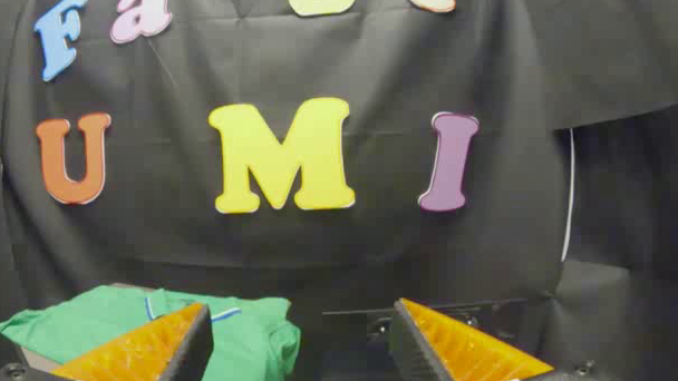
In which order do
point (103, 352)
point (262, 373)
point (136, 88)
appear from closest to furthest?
point (103, 352), point (262, 373), point (136, 88)

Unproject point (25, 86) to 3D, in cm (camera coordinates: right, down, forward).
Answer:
(-110.0, -40.6, 84.4)

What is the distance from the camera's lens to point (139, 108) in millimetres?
887

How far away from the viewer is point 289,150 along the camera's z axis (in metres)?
0.895

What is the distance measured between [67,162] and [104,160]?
0.531 ft

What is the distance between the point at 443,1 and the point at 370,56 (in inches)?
13.68

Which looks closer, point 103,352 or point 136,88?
point 103,352

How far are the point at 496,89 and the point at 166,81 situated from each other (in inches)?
37.45

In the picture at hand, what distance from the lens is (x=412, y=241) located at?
948 millimetres

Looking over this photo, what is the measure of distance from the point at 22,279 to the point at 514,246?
63.99 inches

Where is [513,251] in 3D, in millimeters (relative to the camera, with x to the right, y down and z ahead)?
(499, 203, 925)

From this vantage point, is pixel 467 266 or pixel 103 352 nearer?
pixel 103 352

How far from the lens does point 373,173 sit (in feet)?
3.022

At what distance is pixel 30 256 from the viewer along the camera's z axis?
89.1cm

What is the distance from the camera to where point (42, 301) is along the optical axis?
894 mm

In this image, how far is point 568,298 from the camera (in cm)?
82.4

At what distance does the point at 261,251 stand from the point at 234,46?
0.649 metres

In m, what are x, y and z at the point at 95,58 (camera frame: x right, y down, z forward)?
(-0.770, -0.477, 0.875)

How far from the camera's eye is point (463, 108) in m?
0.934

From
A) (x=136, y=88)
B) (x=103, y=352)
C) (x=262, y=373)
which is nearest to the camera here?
(x=103, y=352)

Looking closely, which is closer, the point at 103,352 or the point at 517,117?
the point at 103,352

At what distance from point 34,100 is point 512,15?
5.512 ft

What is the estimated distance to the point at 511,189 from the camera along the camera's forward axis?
36.50 inches
